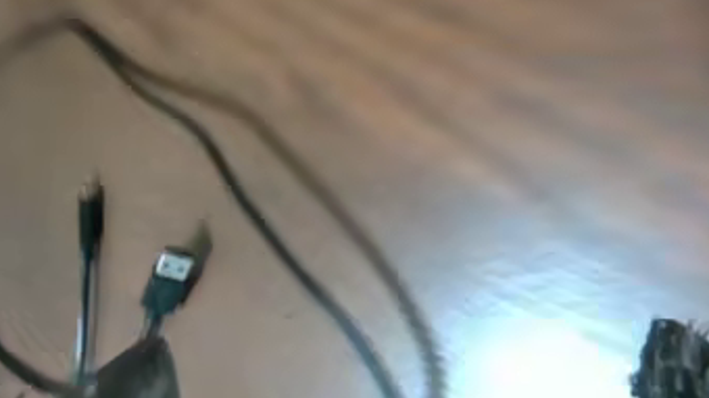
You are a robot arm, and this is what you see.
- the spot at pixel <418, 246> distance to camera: 21.3 centimeters
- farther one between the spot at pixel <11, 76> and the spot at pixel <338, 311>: the spot at pixel <11, 76>
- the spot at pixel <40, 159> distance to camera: 34.2 centimeters
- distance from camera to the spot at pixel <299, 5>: 23.1 centimeters
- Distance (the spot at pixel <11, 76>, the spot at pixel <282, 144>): 19.1 centimeters
